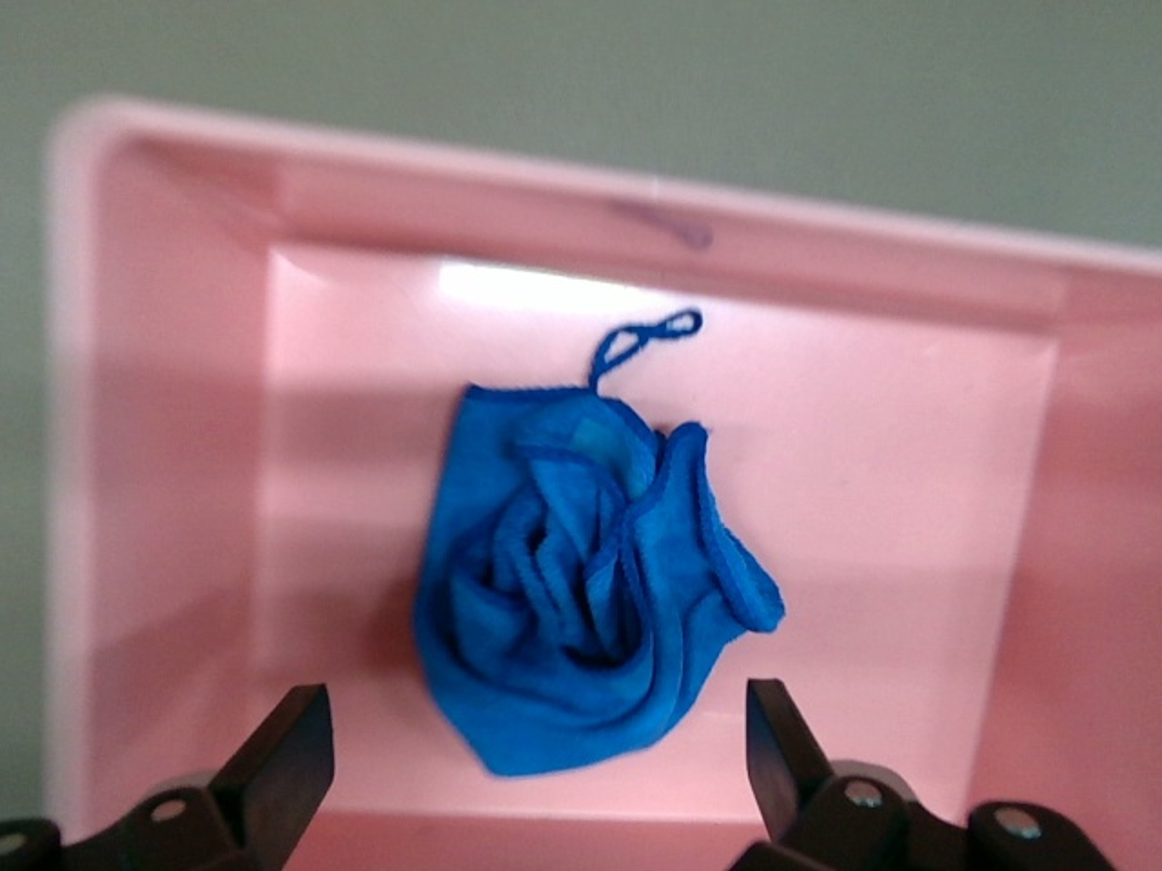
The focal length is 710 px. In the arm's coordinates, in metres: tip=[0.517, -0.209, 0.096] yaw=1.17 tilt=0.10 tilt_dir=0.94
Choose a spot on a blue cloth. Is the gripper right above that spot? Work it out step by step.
Blue cloth: pixel (587, 585)
Where the gripper would land: (529, 588)
Error right in the picture ≈ 0.019 m
Error up in the picture ≈ 0.001 m
Picture right, in the arm's axes = (cos(yaw), sin(yaw)) = (cos(1.17), sin(1.17)) = (0.390, 0.921)
Picture up, in the arm's axes = (-sin(yaw), cos(yaw)) = (-0.921, 0.390)
Move = error right * picture right + error up * picture up = 0.019 * (0.390, 0.921) + 0.001 * (-0.921, 0.390) = (0.006, 0.018) m
Goal = tip + move = (0.517, -0.209) + (0.006, 0.018) = (0.523, -0.191) m
Distance to move = sqrt(0.006^2 + 0.018^2) = 0.019 m
Lined up (within 0.02 m)? 0.019 < 0.02, so yes
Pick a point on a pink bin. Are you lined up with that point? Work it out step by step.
Pink bin: pixel (926, 398)
Where the gripper would land: (529, 588)
Error right in the picture ≈ 0.156 m
Error up in the picture ≈ 0.057 m
Picture right, in the arm's axes = (cos(yaw), sin(yaw)) = (cos(1.17), sin(1.17)) = (0.390, 0.921)
Picture up, in the arm's axes = (-sin(yaw), cos(yaw)) = (-0.921, 0.390)
Move = error right * picture right + error up * picture up = 0.156 * (0.390, 0.921) + 0.057 * (-0.921, 0.390) = (0.008, 0.166) m
Goal = tip + move = (0.517, -0.209) + (0.008, 0.166) = (0.525, -0.043) m
Distance to move = sqrt(0.008^2 + 0.166^2) = 0.166 m
Lined up (within 0.02 m)? 0.166 >= 0.02, so no
